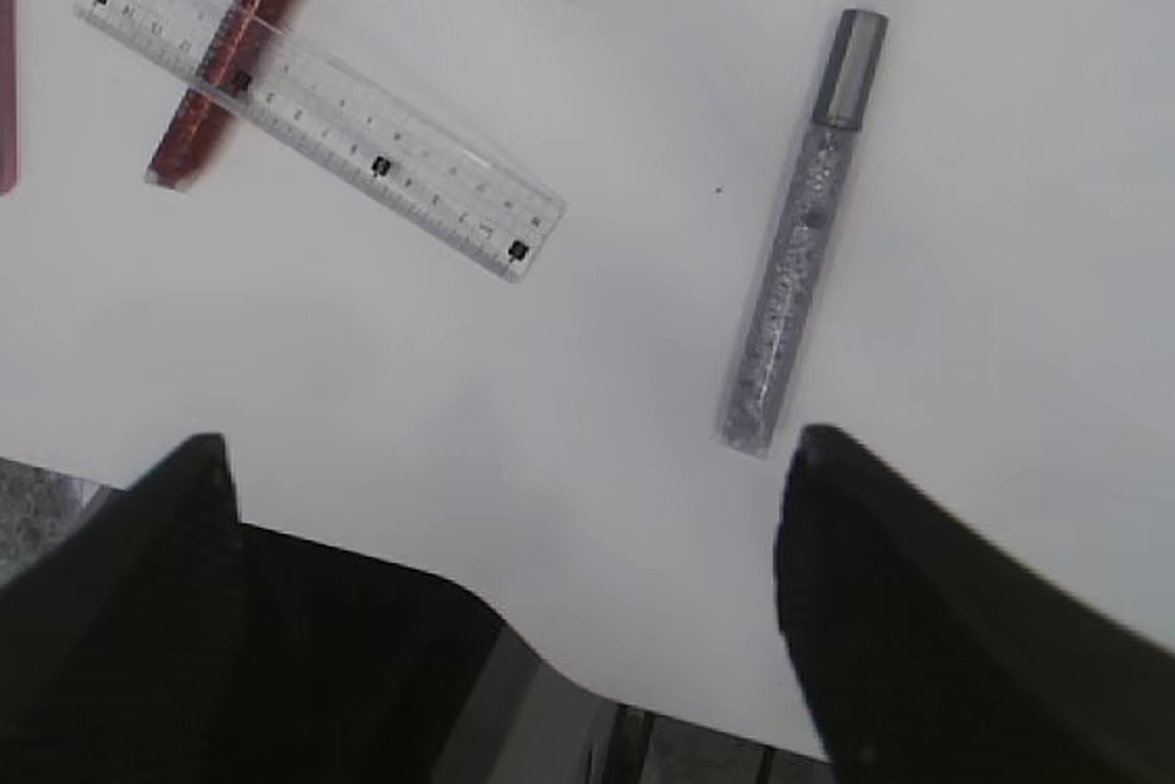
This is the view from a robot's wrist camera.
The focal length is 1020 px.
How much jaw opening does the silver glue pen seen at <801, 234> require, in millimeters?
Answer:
14 millimeters
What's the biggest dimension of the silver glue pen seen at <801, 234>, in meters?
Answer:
0.127 meters
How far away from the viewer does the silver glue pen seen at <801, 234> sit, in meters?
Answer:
0.288 meters
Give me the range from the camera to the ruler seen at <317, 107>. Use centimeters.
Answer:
31.5 centimeters
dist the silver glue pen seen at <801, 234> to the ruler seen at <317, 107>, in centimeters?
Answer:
14.9 centimeters
